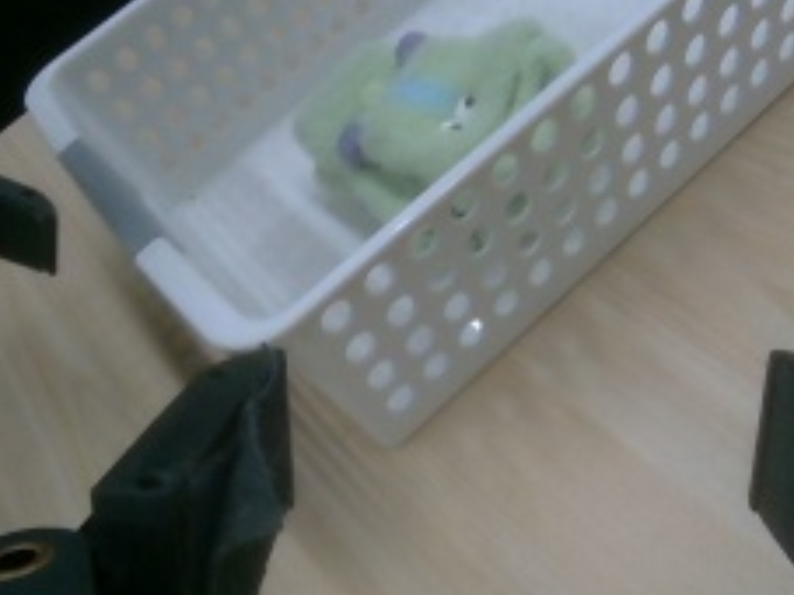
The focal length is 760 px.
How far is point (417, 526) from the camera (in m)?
0.235
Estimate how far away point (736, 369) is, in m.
0.227
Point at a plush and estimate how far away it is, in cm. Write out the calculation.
Location: (424, 92)
Opposite edges: (322, 179), (503, 24)
Apparent size = sqrt((503 - 322)^2 + (179 - 24)^2) = 238 px
Actual size ≈ 9.1 cm
Depth = focal length * actual size / apparent size = 760 * 9.1 / 238 = 29.1 cm
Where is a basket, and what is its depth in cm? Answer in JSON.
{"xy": [697, 12], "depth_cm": 21.6}
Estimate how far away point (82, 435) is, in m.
0.307
